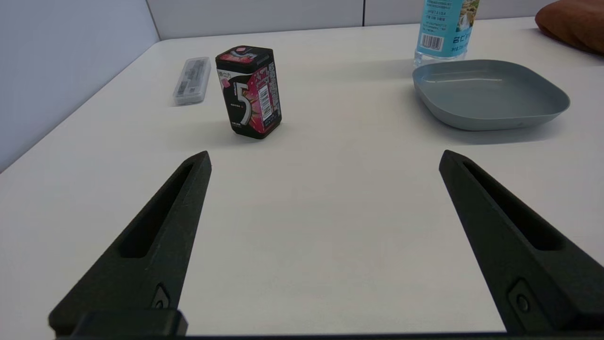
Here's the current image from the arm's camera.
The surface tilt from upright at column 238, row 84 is 1°.
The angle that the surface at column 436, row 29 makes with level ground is 90°.
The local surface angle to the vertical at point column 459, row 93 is 88°.
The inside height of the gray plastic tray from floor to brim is 0.8in.
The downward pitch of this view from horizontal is 40°.
